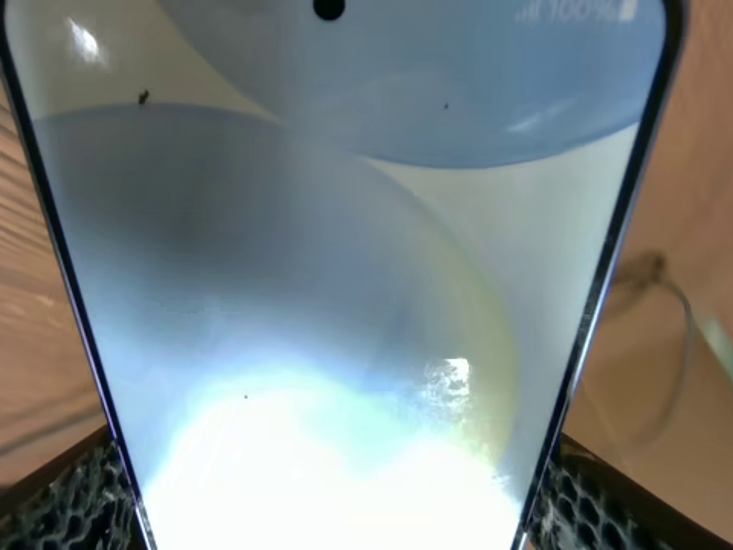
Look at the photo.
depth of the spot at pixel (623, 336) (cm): 73
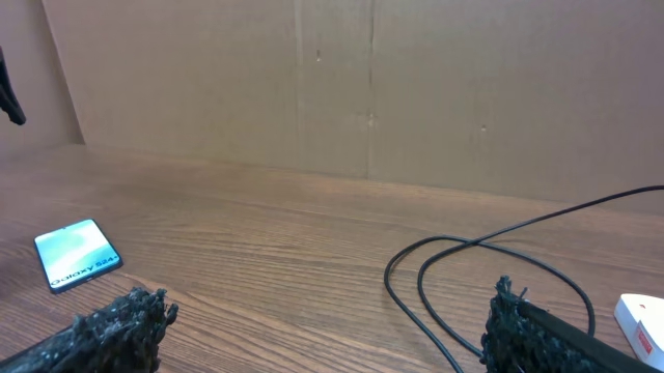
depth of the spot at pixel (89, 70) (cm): 82
